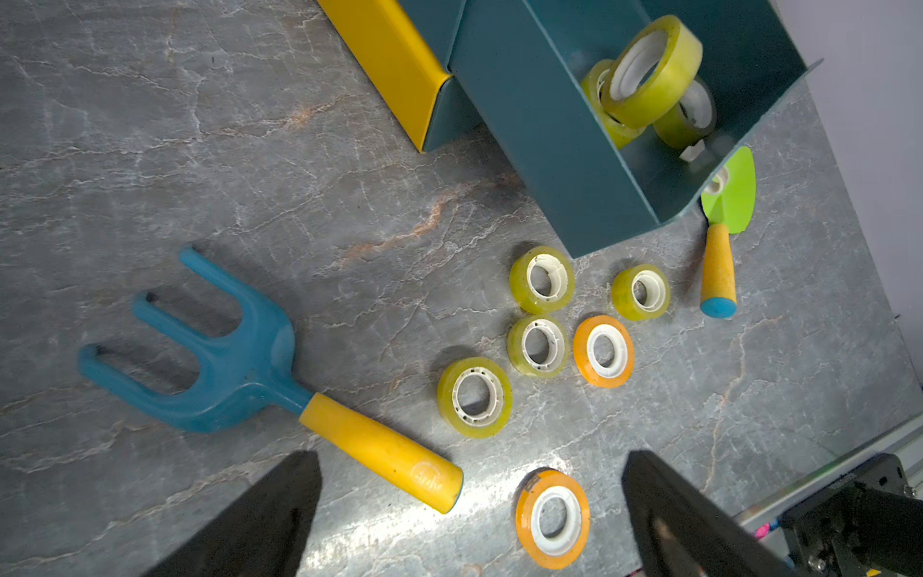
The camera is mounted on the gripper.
How much should the claw move across and up or down to aim at the toy trowel at [729, 195] in millimetres? A rough figure will do. Just the number. Positive means left and up.
=> (-284, 10)
What's the z-distance of the yellow strip at [386, 43] from the camera in millimetres? A rough figure will do. Just the number.
=> 200
Vertically, in the tool's frame, how far is it from the tool tip's line to the yellow strip at [386, 43] in millimetres? A rough figure will do. Just the number. Use signs: + is up.
=> 122
Horizontal alignment with the yellow strip at [386, 43] requires moving which way, left or right?
=> left
How far to go forward till I'm level with the toy trowel at [729, 195] in millimetres? A rough figure will do. Just the number.
=> 289
